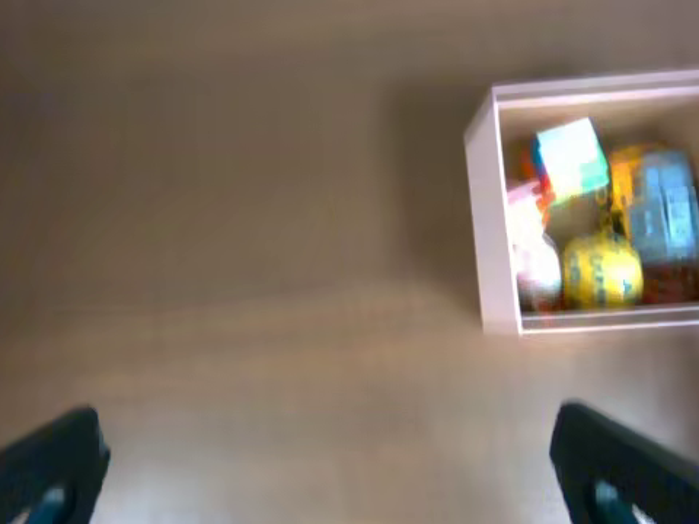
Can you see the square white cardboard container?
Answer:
Yes
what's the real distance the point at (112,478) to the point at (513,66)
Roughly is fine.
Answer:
Approx. 58 cm
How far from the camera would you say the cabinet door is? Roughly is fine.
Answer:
Not visible
